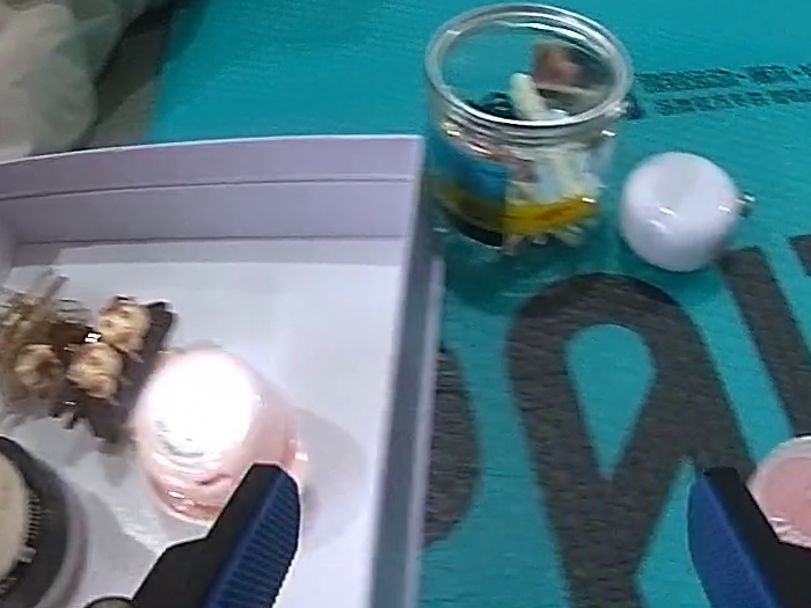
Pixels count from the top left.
A curtain drawn sideways across the camera's view hides the pink jar sooner than the white ball. Was it drawn from the right or left?
left
If the white ball gets towed away from the middle of the image, which side goes last, left or right?
left
If the picture loses rows of pixels from its bottom, does the white ball outlast the pink jar?
yes
Does the right half of the photo contain more or less of the pink jar than the left half?
less
